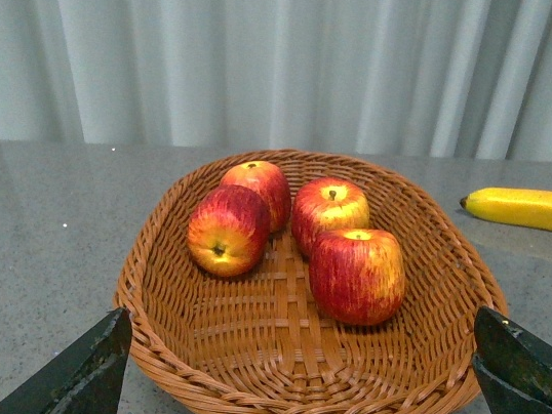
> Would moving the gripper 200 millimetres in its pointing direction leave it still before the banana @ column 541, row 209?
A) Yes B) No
A)
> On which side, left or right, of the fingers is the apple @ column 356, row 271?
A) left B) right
B)
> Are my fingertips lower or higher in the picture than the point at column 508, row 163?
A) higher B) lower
B)
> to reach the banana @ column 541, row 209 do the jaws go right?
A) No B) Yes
B)
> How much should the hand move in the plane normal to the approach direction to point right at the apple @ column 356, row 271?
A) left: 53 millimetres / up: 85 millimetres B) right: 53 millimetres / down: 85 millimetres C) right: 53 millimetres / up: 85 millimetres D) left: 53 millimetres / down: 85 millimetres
B)
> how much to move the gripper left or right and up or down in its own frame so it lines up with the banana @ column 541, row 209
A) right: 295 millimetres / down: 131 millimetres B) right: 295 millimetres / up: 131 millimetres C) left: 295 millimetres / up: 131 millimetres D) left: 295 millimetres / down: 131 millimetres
A)
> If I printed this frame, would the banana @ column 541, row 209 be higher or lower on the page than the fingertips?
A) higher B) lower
A)
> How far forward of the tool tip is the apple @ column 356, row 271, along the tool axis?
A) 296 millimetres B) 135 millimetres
B)
